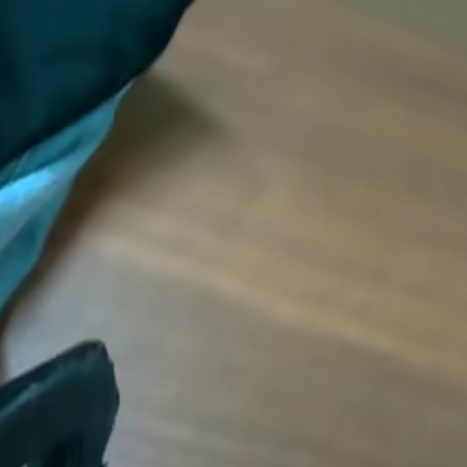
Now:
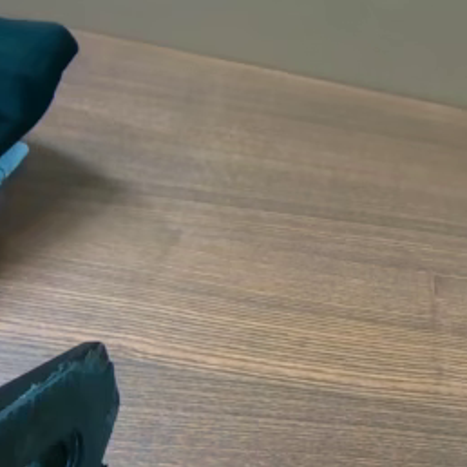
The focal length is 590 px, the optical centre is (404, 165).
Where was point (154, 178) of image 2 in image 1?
[247, 119]
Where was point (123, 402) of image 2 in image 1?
[208, 336]
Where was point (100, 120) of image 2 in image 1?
[202, 50]
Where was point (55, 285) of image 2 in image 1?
[156, 214]
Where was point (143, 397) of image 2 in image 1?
[225, 334]
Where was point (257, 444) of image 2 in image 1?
[317, 394]
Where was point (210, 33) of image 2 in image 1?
out of view
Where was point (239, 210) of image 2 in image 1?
[321, 165]
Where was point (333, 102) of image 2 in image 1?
[420, 61]
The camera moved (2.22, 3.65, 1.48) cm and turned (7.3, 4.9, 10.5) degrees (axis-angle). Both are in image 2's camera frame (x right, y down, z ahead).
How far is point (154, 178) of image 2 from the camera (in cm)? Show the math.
Same point in image 1: (247, 119)
Lens distortion: small
Corrected for the turn = (247, 119) rotated by (-7.3, -4.9, -10.5) degrees = (193, 229)
Parallax in y = 229 − 178 = 51 px
Pixels from centre = 229 − 165 = 64 px
Depth = (focal length × move down − pixels from centre × move ahead) ÷ parallax = (590 × 3.65 − 64 × 1.48) ÷ 51 = (2153.5 − 94.72) ÷ 51 = 2058.78 ÷ 51 = 40.4 cm
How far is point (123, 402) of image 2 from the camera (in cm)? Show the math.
Same point in image 1: (208, 336)
Lens distortion: small
Corrected for the turn = (208, 336) rotated by (-7.3, -4.9, -10.5) degrees = (184, 469)
Parallax in y = 469 − 402 = 67 px
Pixels from centre = 469 − 165 = 304 px
Depth = (focal length × move down − pixels from centre × move ahead) ÷ parallax = (590 × 3.65 − 304 × 1.48) ÷ 67 = (2153.5 − 449.92) ÷ 67 = 1703.58 ÷ 67 = 25.4 cm
